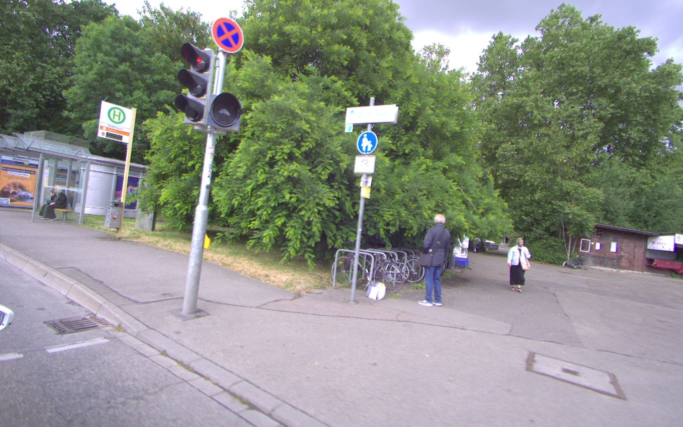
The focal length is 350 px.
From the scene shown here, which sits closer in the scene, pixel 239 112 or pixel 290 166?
pixel 239 112

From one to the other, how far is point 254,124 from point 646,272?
28.7 meters

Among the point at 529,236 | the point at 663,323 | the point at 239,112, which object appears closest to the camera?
the point at 239,112

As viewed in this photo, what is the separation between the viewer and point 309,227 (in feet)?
25.5

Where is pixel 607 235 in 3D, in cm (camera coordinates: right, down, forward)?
(1738, 75, 2309)

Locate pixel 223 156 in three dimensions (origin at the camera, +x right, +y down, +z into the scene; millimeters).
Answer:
(-3326, -1791, 9769)

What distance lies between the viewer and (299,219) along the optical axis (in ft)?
25.8

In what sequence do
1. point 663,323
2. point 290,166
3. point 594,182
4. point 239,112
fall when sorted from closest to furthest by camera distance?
point 239,112, point 290,166, point 663,323, point 594,182

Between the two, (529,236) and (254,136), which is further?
(529,236)

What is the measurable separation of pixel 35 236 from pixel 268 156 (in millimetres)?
6563

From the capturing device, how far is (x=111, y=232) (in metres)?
11.1

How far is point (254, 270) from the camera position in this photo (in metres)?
7.83

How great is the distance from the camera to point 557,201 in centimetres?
2193

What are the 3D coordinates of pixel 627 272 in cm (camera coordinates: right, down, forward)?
(1923, 319, 2372)

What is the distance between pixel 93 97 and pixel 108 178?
9.31m

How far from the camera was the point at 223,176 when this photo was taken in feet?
31.9

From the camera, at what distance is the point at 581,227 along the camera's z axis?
69.2ft

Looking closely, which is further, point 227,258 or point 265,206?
point 227,258

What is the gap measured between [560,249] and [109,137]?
24.7m

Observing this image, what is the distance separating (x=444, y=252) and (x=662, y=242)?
25077 millimetres

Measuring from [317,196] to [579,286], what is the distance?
13.4 metres

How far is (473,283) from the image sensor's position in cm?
1142

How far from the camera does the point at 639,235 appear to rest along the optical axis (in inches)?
941
